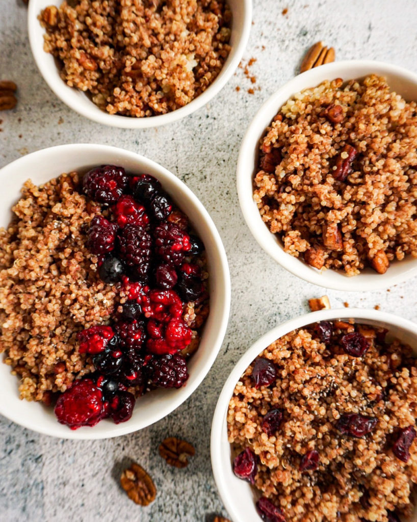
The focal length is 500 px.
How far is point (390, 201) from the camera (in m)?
0.236
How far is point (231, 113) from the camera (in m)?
0.280
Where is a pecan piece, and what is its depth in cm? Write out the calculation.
Location: (138, 485)
Edge pixels: (128, 468), (150, 503)
Size in pixels = sqrt((150 - 128)**2 + (503 - 468)**2) = 41 px
Physical size ~ 2.3 cm
Depth = focal length * physical size / size in pixels = 500 * 2.3 / 41 = 28.0 cm
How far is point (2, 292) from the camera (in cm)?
23.2
